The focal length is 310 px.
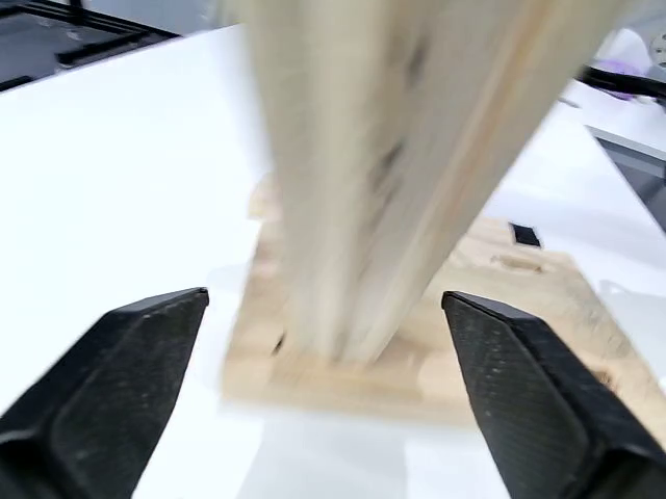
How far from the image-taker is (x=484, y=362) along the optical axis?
0.246 feet

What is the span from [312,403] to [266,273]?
0.242ft

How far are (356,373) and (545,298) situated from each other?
146 mm

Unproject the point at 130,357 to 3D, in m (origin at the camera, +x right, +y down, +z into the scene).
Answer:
(-0.040, 0.017, 0.064)

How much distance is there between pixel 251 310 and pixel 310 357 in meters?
0.04

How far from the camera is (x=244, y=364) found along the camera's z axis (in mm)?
136

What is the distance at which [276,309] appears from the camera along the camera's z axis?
0.523 feet

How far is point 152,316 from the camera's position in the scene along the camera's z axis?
0.230ft

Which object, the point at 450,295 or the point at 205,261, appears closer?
the point at 450,295

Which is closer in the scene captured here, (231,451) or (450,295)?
(450,295)

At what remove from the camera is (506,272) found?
0.22m

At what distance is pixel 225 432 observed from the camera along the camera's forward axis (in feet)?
0.45

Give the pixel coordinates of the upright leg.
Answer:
(355, 188)

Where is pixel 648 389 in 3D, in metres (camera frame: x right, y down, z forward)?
(0.167, 0.062, 0.165)

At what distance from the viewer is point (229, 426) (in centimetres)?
14.0

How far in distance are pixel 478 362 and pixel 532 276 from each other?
0.18 metres

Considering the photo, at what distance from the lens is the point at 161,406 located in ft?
0.25

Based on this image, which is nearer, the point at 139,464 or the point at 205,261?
the point at 139,464
